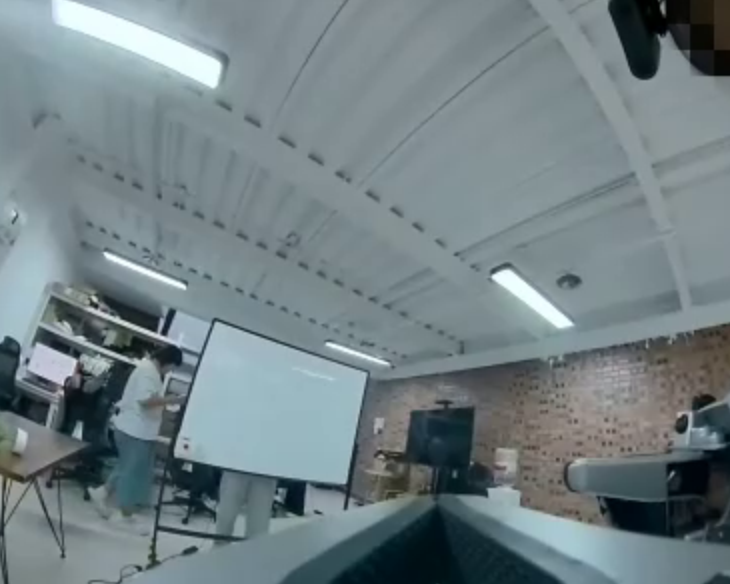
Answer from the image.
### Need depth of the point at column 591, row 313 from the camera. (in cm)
about 394 centimeters

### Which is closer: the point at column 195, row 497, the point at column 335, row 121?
the point at column 335, row 121

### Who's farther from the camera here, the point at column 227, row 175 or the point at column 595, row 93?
the point at column 227, row 175

